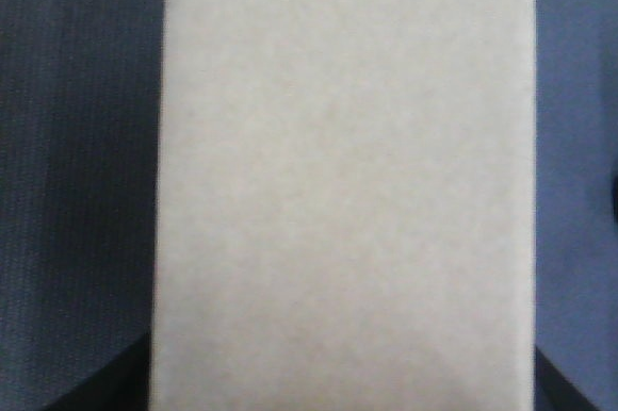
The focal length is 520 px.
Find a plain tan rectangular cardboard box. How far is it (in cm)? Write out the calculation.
Pixel: (343, 338)
Edges: (159, 232), (533, 232)
Apparent size = 533 - 159 = 374 px
Actual size: about 5.6 cm
Distance = focal length * actual size / apparent size = 520 * 5.6 / 374 = 7.8 cm
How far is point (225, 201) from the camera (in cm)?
7.9
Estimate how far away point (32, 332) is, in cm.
20.8
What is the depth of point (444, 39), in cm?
8.0
